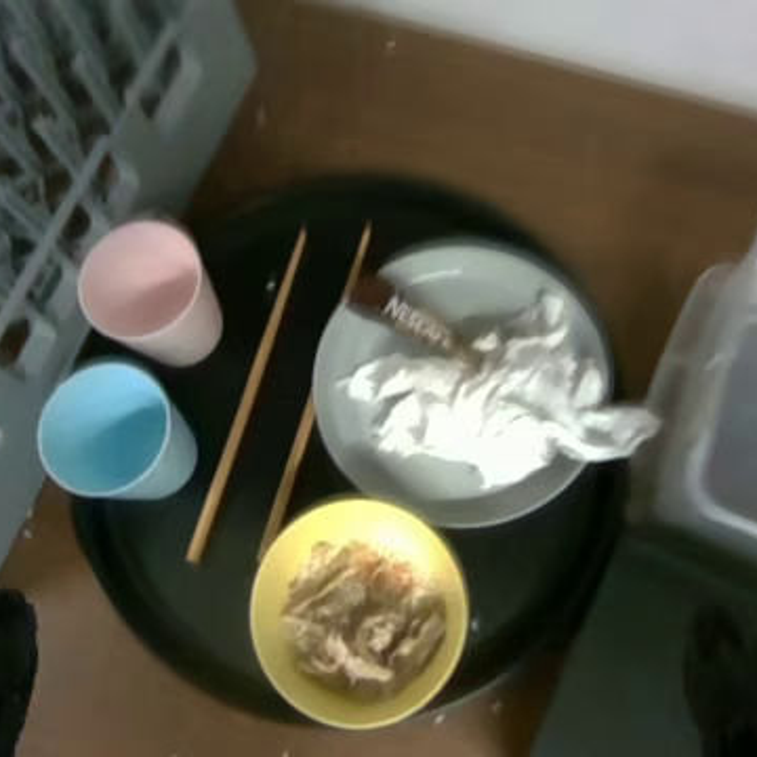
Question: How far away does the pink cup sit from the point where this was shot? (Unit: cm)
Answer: 43.1 centimeters.

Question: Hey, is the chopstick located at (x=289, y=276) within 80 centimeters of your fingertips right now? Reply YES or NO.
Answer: YES.

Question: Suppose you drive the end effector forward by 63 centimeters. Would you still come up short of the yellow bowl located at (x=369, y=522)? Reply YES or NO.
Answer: NO.

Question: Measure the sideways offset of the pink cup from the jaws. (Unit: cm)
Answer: 13.6 centimeters to the left.

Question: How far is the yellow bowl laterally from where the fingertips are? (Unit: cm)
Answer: 0.6 centimeters to the right.

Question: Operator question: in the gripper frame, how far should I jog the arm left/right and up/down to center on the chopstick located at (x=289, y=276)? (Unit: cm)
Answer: 5.0 centimeters to the left, 6.6 centimeters down.

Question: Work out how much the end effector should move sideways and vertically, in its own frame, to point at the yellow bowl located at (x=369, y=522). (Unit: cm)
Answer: 0.6 centimeters to the right, 17.5 centimeters down.

